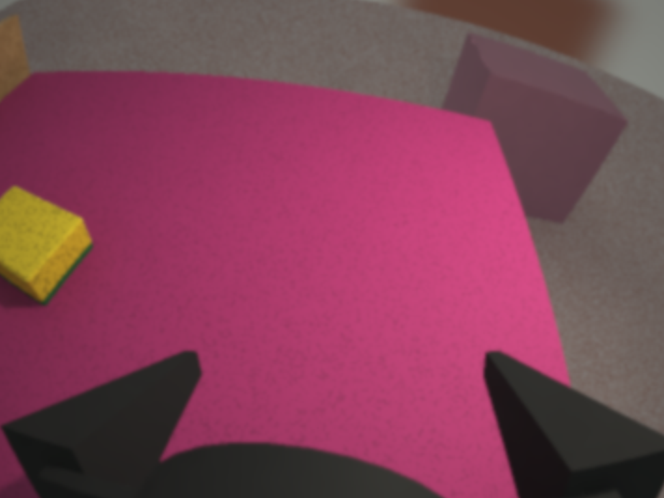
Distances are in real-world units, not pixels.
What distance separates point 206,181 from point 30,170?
0.211 m

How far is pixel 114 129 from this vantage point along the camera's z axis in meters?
0.413

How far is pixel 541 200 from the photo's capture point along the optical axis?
1640 millimetres

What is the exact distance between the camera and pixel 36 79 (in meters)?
0.488

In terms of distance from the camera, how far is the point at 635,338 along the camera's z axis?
1.327 m

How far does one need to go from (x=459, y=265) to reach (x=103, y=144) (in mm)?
389

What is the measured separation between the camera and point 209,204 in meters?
0.353

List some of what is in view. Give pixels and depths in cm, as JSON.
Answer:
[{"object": "sponge", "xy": [30, 243], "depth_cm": 25.8}]

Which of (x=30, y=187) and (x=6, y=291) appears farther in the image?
(x=30, y=187)

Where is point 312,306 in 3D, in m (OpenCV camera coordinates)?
(-0.015, 0.042, 0.297)

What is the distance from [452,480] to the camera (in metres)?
0.221

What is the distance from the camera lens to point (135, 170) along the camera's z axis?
1.219 feet

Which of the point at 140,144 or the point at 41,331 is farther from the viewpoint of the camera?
the point at 140,144

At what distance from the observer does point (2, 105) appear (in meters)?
0.438

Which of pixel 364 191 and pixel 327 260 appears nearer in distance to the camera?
pixel 327 260

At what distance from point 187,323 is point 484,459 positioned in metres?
0.223

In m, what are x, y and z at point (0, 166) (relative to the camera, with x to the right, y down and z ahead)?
(-0.381, -0.093, 0.356)

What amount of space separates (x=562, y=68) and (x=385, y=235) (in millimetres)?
1713
